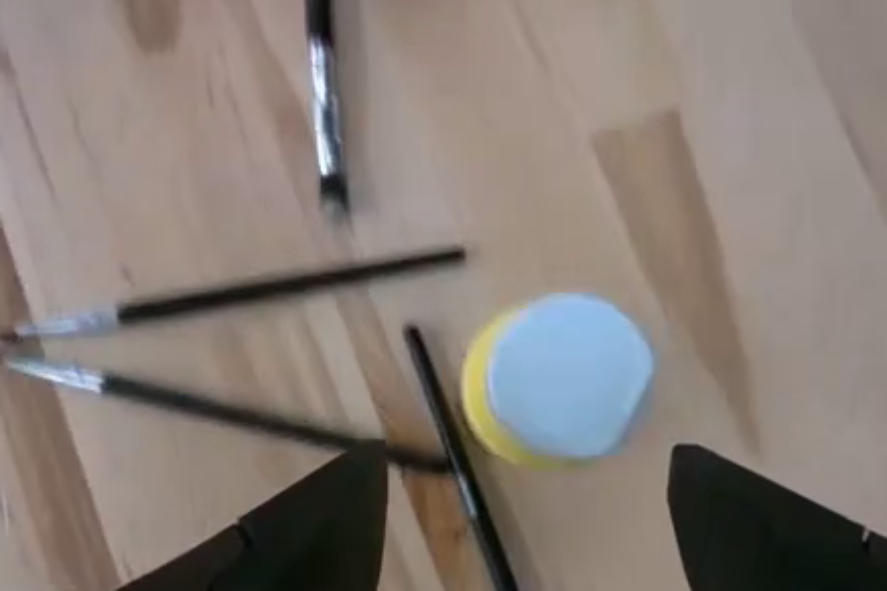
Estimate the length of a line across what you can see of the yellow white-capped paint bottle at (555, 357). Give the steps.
Actual span ≈ 2.8 cm
Endpoints: (549, 294), (566, 462)
Apparent span = √((566 − 549)² + (462 − 294)²) = 169 px
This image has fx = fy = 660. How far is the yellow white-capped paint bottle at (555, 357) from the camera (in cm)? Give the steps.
Depth = focal length × actual span / apparent span = 660 × 2.8 / 169 = 10.9 cm
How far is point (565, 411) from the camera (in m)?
0.110
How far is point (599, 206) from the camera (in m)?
0.214
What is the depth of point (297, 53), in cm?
21.4
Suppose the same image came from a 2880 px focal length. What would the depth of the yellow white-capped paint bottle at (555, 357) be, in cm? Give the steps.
Depth = focal length × actual span / apparent span = 2880 × 2.8 / 169 = 47.7 cm
